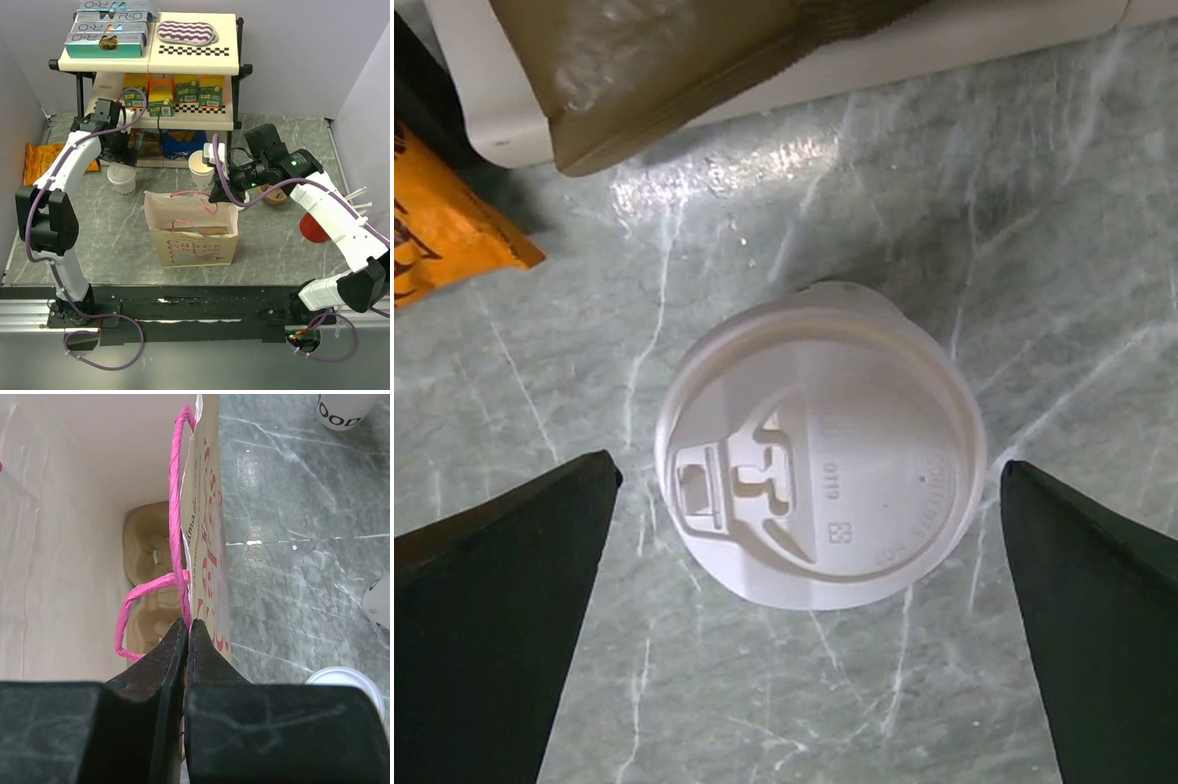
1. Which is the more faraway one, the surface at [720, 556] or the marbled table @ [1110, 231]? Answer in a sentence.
I'd go with the marbled table @ [1110, 231].
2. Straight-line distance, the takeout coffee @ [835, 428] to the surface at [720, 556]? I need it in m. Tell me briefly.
0.048 m
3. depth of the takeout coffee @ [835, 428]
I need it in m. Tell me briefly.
Approximately 0.170 m.
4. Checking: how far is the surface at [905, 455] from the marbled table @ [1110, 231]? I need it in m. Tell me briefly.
Straight line: 0.151 m.
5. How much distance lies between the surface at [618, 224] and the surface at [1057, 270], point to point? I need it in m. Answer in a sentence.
It comes to 0.178 m.
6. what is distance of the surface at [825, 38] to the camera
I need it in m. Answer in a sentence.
It's roughly 0.205 m from the lens.
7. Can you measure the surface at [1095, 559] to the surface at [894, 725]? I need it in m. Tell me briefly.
About 0.299 m apart.
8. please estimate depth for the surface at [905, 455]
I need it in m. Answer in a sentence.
It's about 0.170 m away.
